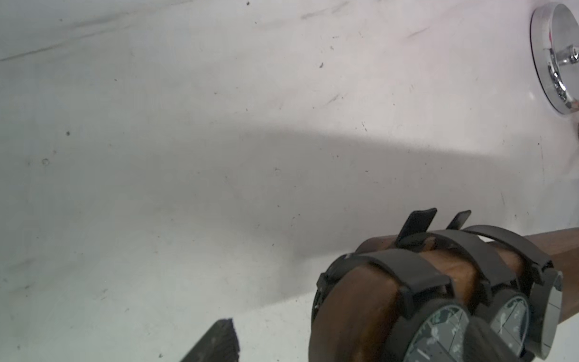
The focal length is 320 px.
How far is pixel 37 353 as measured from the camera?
13.2 cm

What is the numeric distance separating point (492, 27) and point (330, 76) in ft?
0.796

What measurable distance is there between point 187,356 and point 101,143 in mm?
93

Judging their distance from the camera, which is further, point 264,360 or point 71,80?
point 264,360

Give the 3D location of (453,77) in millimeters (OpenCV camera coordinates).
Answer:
(148, -87, 263)

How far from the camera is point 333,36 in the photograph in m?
0.201

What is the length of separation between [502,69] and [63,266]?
0.386 meters

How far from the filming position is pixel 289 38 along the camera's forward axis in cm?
18.6

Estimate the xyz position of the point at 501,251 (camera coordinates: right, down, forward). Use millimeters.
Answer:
(103, 32, 144)

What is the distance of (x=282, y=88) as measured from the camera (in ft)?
0.595

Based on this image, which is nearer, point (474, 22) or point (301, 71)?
point (301, 71)

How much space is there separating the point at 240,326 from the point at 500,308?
0.376ft

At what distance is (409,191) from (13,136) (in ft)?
0.683

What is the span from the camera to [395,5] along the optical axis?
0.233m

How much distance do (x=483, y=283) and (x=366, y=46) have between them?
0.528 feet

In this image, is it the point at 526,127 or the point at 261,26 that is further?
the point at 526,127

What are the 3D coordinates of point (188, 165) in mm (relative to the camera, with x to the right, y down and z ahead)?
(-45, -7, 157)

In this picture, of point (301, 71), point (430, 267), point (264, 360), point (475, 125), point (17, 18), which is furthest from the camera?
point (475, 125)

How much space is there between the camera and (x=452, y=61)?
0.869ft

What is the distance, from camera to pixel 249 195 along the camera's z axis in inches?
6.66

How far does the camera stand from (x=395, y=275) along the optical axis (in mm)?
105

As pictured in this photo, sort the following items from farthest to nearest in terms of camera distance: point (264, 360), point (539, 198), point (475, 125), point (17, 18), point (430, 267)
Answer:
point (539, 198) > point (475, 125) > point (264, 360) > point (17, 18) > point (430, 267)

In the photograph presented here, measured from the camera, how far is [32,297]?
132mm
